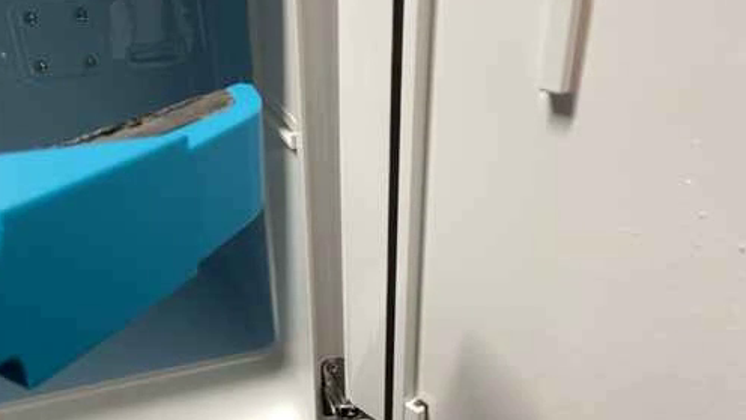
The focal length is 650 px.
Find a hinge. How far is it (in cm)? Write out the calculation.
Location: (339, 405)
Opposite edges: (323, 360), (346, 419)
Size in pixels = √((346 - 323)² + (419 - 360)²) = 63 px
Real size ≈ 3.0 cm
Distance from the camera = focal length × real size / size in pixels = 650 × 3.0 / 63 = 31.0 cm
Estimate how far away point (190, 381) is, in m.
0.381
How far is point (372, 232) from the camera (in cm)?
26.3
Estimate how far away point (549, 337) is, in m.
0.216
